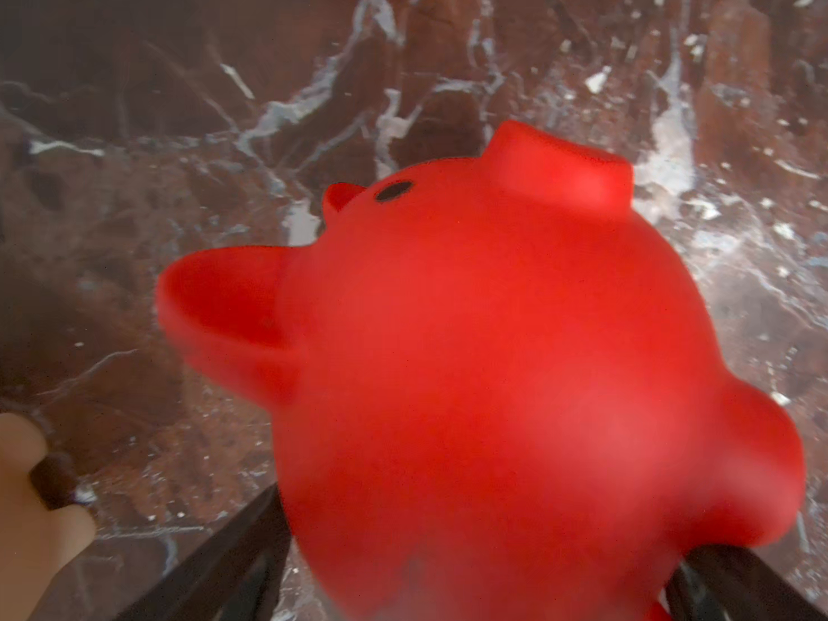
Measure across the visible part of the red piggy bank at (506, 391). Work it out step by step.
Physical size ≈ 8.5 cm
Endpoints: (290, 525), (691, 278)
Size in the image = √((691 − 290)² + (525 − 278)²) = 471 px
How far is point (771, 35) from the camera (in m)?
0.124
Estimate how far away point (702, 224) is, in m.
0.141
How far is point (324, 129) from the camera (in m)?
0.137
